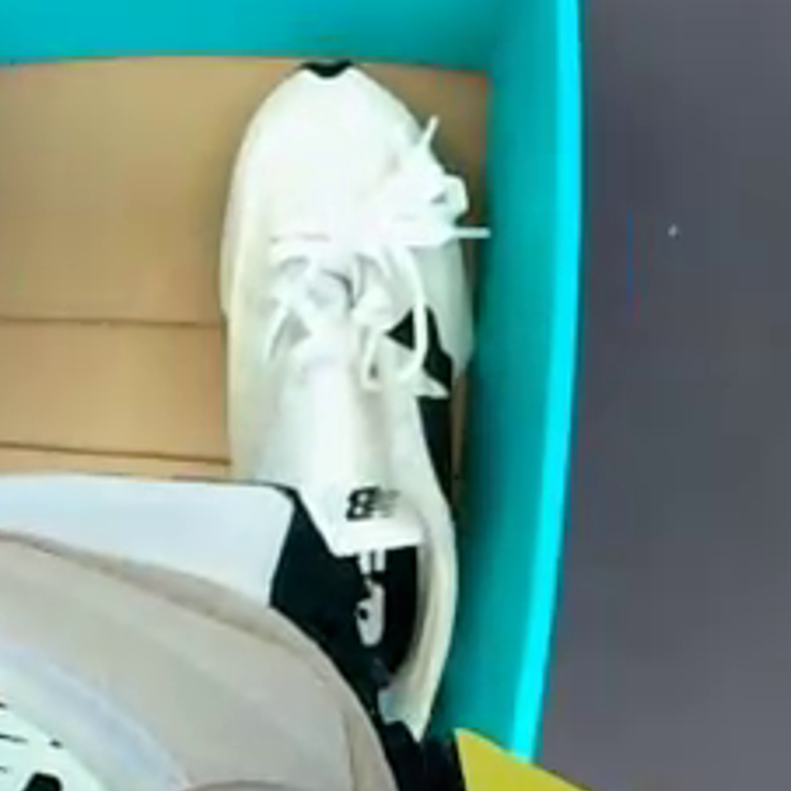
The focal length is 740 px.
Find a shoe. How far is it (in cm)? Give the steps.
Location: (344, 222)
Opposite edges: (228, 384), (448, 402)
Apparent span = sqrt((448 - 228)^2 + (402 - 384)^2) = 221 px
Actual span ≈ 8.5 cm
Distance from the camera = focal length * actual span / apparent span = 740 * 8.5 / 221 = 28.5 cm
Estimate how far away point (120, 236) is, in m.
0.337
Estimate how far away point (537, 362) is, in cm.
24.0
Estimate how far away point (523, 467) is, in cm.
25.0
